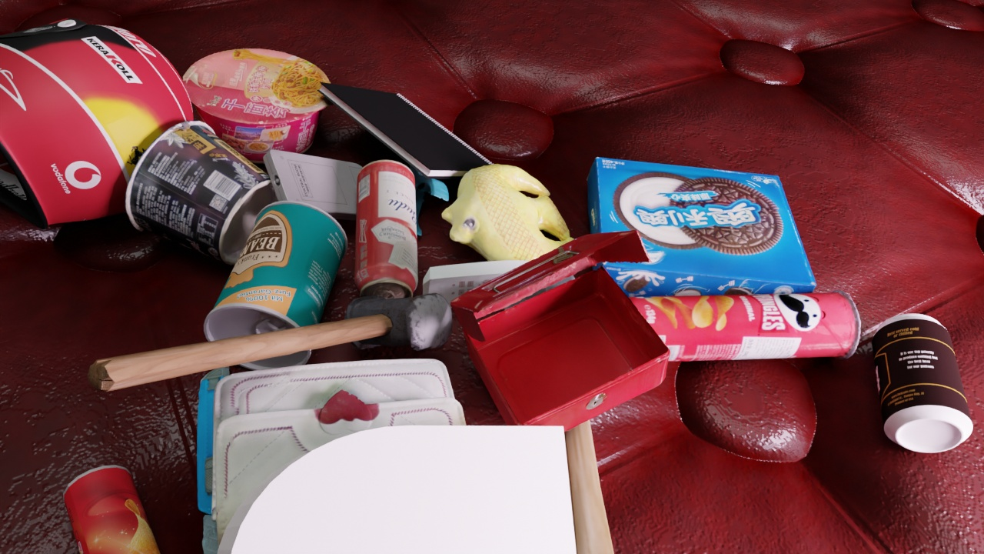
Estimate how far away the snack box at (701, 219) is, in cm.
83.6
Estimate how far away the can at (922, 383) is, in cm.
69.9
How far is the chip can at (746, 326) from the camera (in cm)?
73.1
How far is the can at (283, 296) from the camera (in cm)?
70.4
